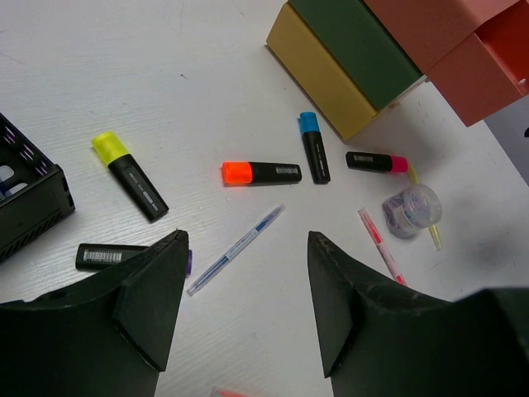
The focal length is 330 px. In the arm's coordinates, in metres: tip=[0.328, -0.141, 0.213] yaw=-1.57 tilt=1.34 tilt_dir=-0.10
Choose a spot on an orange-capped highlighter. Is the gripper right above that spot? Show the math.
Orange-capped highlighter: pixel (237, 174)
Spot straight below the gripper: (174, 299)
Error right in the image ≈ 0.054 m
Error up in the image ≈ 0.144 m
Image right, in the arm's axes = (cos(yaw), sin(yaw)) = (cos(-1.57), sin(-1.57)) = (0.001, -1.000)
Image up, in the arm's axes = (-sin(yaw), cos(yaw)) = (1.000, 0.001)
Move = error right × image right + error up × image up = 0.054 × (0.001, -1.000) + 0.144 × (1.000, 0.001) = (0.144, -0.054) m
New position = tip + move = (0.328, -0.141) + (0.144, -0.054) = (0.472, -0.195) m
Length of the move = √(0.144² + (-0.054)²) = 0.154 m
Lined up (within 0.02 m)? 0.154 ≥ 0.02, so no
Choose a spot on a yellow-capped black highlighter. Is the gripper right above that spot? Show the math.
Yellow-capped black highlighter: pixel (120, 161)
Spot straight below the gripper: (174, 299)
Error right in the image ≈ -0.073 m
Error up in the image ≈ 0.131 m
Image right, in the arm's axes = (cos(yaw), sin(yaw)) = (cos(-1.57), sin(-1.57)) = (0.001, -1.000)
Image up, in the arm's axes = (-sin(yaw), cos(yaw)) = (1.000, 0.001)
Move = error right × image right + error up × image up = -0.073 × (0.001, -1.000) + 0.131 × (1.000, 0.001) = (0.131, 0.073) m
New position = tip + move = (0.328, -0.141) + (0.131, 0.073) = (0.459, -0.068) m
Length of the move = √(0.131² + 0.073²) = 0.150 m
Lined up (within 0.02 m)? 0.150 ≥ 0.02, so no
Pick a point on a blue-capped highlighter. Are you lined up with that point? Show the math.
Blue-capped highlighter: pixel (311, 134)
Spot straight below the gripper: (174, 299)
Error right in the image ≈ 0.158 m
Error up in the image ≈ 0.229 m
Image right, in the arm's axes = (cos(yaw), sin(yaw)) = (cos(-1.57), sin(-1.57)) = (0.001, -1.000)
Image up, in the arm's axes = (-sin(yaw), cos(yaw)) = (1.000, 0.001)
Move = error right × image right + error up × image up = 0.158 × (0.001, -1.000) + 0.229 × (1.000, 0.001) = (0.229, -0.158) m
New position = tip + move = (0.328, -0.141) + (0.229, -0.158) = (0.557, -0.299) m
Length of the move = √(0.229² + (-0.158)²) = 0.278 m
Lined up (within 0.02 m)? 0.278 ≥ 0.02, so no
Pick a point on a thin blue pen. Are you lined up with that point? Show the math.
Thin blue pen: pixel (243, 243)
Spot straight below the gripper: (174, 299)
Error right in the image ≈ 0.069 m
Error up in the image ≈ 0.065 m
Image right, in the arm's axes = (cos(yaw), sin(yaw)) = (cos(-1.57), sin(-1.57)) = (0.001, -1.000)
Image up, in the arm's axes = (-sin(yaw), cos(yaw)) = (1.000, 0.001)
Move = error right × image right + error up × image up = 0.069 × (0.001, -1.000) + 0.065 × (1.000, 0.001) = (0.065, -0.069) m
New position = tip + move = (0.328, -0.141) + (0.065, -0.069) = (0.393, -0.210) m
Length of the move = √(0.065² + (-0.069)²) = 0.095 m
Lined up (within 0.02 m)? 0.095 ≥ 0.02, so no
